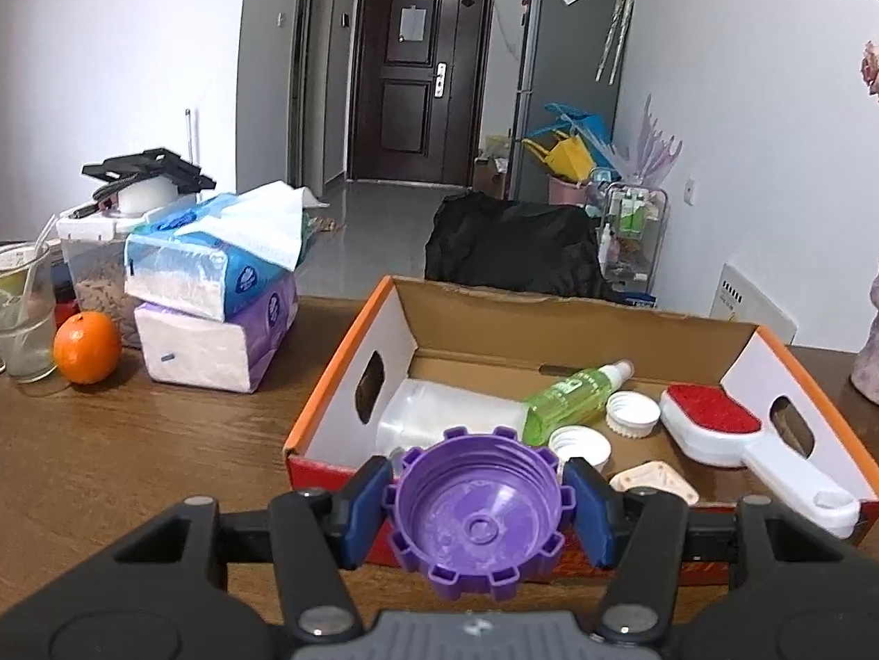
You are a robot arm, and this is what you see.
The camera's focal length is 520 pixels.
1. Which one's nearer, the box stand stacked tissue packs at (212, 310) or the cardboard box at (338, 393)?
cardboard box
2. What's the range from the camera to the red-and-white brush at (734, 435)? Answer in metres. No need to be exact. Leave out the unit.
0.28
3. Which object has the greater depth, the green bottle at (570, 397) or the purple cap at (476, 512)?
green bottle
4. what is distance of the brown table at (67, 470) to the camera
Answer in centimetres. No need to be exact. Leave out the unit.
26
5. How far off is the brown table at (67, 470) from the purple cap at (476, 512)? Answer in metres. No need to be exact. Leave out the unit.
0.31
